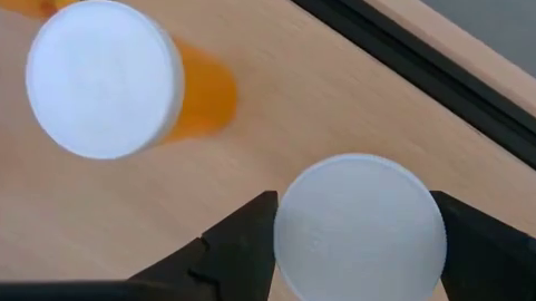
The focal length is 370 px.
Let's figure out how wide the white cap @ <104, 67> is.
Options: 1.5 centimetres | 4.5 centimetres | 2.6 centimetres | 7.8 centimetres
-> 4.5 centimetres
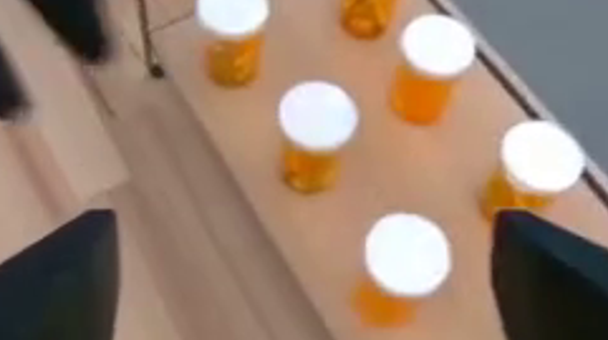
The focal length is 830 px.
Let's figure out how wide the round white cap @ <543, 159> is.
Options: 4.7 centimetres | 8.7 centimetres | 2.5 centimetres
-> 4.7 centimetres
